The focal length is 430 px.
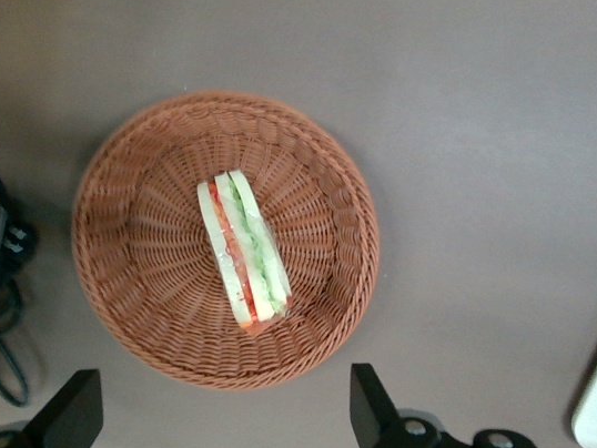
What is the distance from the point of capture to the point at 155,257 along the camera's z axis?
1.479 feet

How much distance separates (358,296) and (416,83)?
212mm

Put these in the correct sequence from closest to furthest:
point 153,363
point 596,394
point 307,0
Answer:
1. point 307,0
2. point 153,363
3. point 596,394

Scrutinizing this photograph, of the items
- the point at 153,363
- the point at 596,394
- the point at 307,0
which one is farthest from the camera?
the point at 596,394

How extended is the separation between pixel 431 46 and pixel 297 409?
0.42m

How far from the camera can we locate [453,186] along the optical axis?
0.44 meters

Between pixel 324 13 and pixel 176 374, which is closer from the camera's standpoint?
pixel 324 13

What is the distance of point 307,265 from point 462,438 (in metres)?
0.28

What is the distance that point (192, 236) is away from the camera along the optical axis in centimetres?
44.1

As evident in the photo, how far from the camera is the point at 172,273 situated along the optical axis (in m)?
0.45

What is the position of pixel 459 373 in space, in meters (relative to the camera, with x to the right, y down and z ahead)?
(0.181, 0.168, 0.485)

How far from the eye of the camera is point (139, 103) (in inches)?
16.94

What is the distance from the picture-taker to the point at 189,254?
0.45 m

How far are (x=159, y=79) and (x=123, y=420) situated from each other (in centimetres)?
40.3

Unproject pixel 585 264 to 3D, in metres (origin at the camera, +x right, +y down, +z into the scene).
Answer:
(0.298, 0.042, 0.452)

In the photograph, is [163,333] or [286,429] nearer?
[163,333]

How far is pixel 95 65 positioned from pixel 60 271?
22.7 cm

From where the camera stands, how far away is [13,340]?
1.630 ft

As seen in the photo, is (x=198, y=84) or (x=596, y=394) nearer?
(x=198, y=84)

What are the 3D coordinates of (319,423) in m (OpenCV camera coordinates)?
(0.024, 0.236, 0.507)

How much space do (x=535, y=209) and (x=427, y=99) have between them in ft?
0.52

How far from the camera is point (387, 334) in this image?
0.48 m

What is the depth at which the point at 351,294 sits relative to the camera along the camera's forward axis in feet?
1.37
